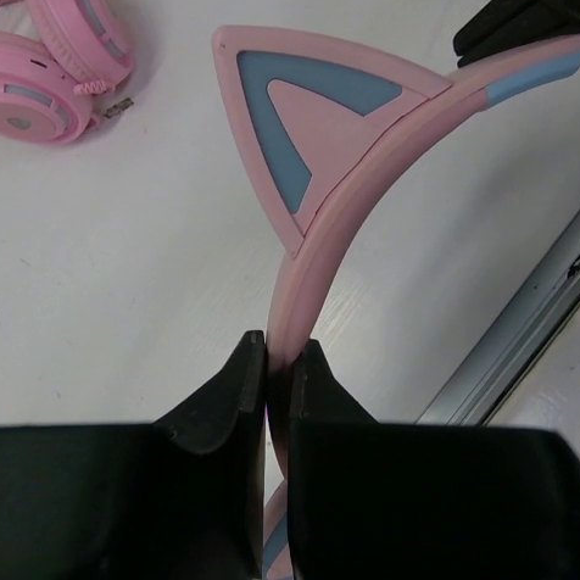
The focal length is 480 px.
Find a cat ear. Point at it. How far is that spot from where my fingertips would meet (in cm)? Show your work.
Where the fingertips would meet: pixel (285, 345), depth ≈ 14.9 cm
Cat ear: pixel (311, 99), depth ≈ 10.7 cm
Ahead = object depth − fingertip depth = 10.7 − 14.9 = -4.2 cm
Right of the fingertips ≈ 0.8 cm
Down from the fingertips ≈ -6.0 cm
Straight-line distance = √(ahead² + right² + down²) = √((-4.2)² + 0.8² + (-6.0)²) = 7.4 cm
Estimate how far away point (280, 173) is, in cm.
11.2
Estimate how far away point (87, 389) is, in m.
0.45
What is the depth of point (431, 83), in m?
0.11
